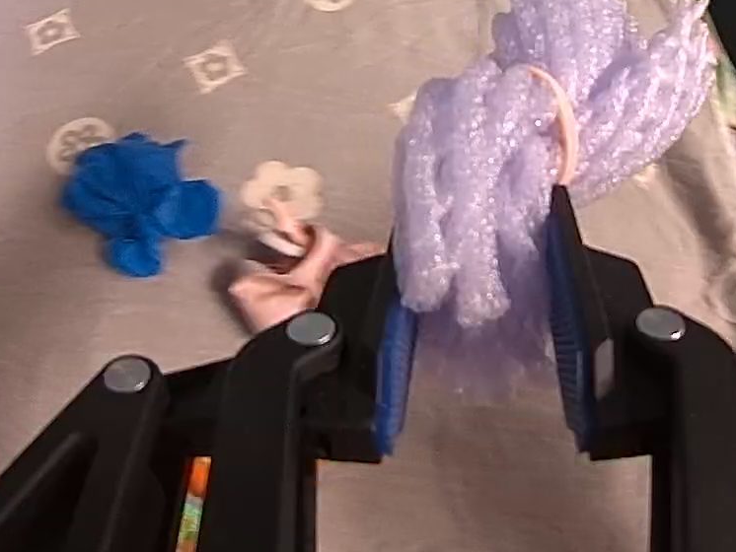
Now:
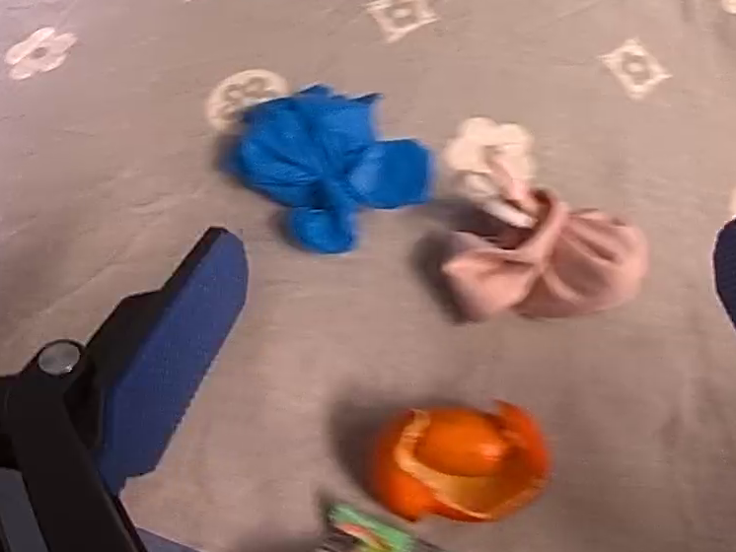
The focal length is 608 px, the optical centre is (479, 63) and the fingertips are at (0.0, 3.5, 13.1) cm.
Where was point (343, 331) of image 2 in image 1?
[154, 342]
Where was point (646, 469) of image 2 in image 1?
[419, 470]
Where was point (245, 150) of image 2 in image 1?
[72, 188]
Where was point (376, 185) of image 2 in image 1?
[175, 219]
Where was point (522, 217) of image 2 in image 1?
[292, 247]
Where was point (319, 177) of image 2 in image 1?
[131, 212]
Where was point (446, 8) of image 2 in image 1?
[254, 62]
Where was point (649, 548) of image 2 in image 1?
[424, 539]
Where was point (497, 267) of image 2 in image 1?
[277, 289]
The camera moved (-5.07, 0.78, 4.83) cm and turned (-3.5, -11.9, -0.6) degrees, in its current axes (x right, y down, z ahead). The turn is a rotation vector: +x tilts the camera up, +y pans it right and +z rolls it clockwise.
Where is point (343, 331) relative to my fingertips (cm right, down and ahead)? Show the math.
Match in image 1: (154, 342)
Lens distortion: too large to triangulate
Depth ~ 23.7 cm
Right of the camera ~ -5.8 cm
Down from the camera ~ 11.5 cm
From the fingertips = (right, down, depth) - fingertips = (-5.8, 11.5, 23.7) - (0.0, 3.5, 13.1) = (-5.8, 8.0, 10.6) cm
Would the fingertips close on that exact spot? no
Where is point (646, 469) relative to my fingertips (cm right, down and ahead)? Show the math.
Match in image 1: (419, 470)
Lens distortion: too large to triangulate
Depth ~ 20.8 cm
Right of the camera ~ 7.1 cm
Down from the camera ~ 17.2 cm
From the fingertips = (right, down, depth) - fingertips = (7.1, 17.2, 20.8) - (0.0, 3.5, 13.1) = (7.1, 13.7, 7.7) cm
Would the fingertips close on that exact spot? no
